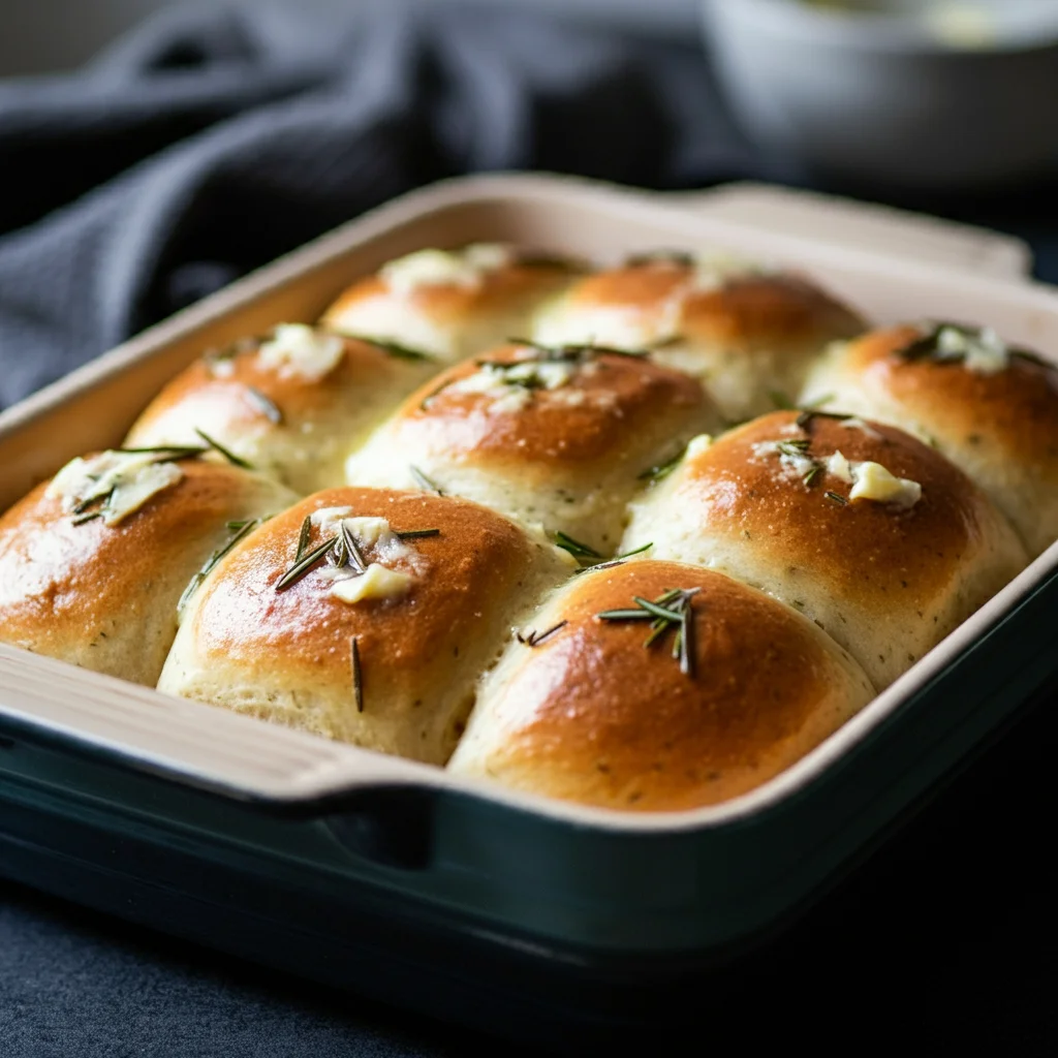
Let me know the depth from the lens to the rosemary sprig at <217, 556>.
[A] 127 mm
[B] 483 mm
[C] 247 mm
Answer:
B
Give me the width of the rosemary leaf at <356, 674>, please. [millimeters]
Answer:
2 mm
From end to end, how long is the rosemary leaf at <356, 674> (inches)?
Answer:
0.6 in
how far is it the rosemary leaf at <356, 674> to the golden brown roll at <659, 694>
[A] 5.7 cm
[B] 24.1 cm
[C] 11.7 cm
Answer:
A
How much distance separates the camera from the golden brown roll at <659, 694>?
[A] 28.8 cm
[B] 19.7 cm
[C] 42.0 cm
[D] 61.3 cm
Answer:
C
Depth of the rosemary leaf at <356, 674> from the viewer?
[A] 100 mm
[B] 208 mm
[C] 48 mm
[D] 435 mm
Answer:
D
